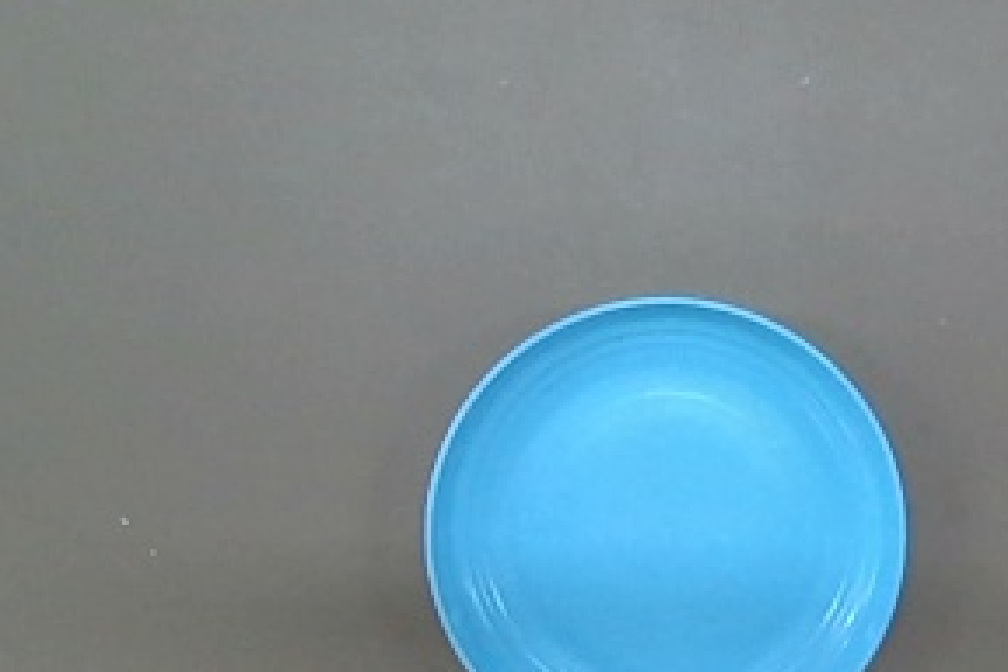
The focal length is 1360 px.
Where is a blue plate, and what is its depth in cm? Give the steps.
Location: (666, 488)
Endpoints: (428, 535), (904, 535)
Size in pixels = 904 − 428 = 476 px
True size ≈ 19.5 cm
Depth = focal length × true size ÷ size in pixels = 1360 × 19.5 ÷ 476 = 55.7 cm
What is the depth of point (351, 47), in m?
0.560
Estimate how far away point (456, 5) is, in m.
0.559
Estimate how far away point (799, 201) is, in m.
0.570
